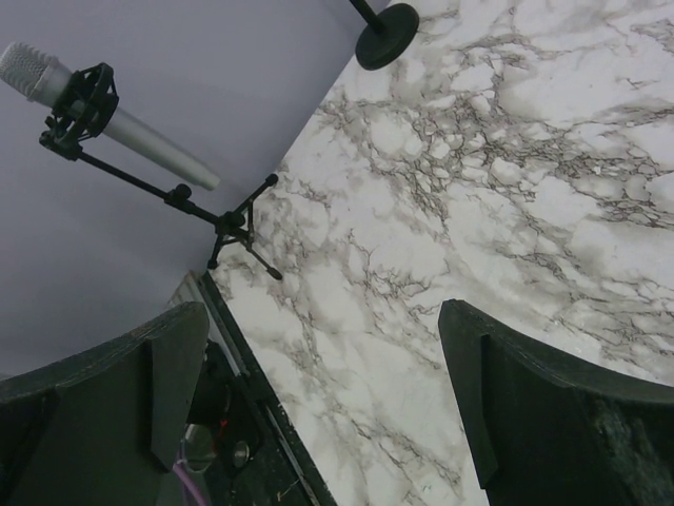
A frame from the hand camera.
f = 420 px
Lining my fingers up with the silver microphone takes a sideways move of 270 mm to the left.
The axial distance from the jaws to the silver microphone is 288 mm.
